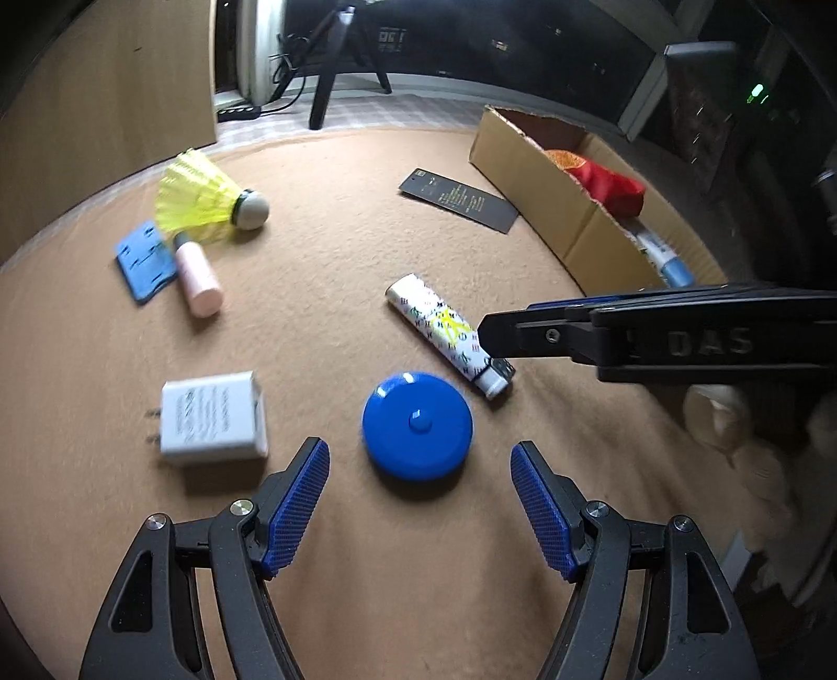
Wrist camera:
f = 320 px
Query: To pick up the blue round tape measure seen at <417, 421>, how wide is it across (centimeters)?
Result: The breadth of the blue round tape measure seen at <417, 421> is about 4.9 centimeters.
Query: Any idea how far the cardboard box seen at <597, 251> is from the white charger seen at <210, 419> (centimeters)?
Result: The distance of the cardboard box seen at <597, 251> from the white charger seen at <210, 419> is about 25.0 centimeters.
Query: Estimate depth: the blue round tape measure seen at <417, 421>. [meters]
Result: Seen from the camera, the blue round tape measure seen at <417, 421> lies at a depth of 0.136 meters.
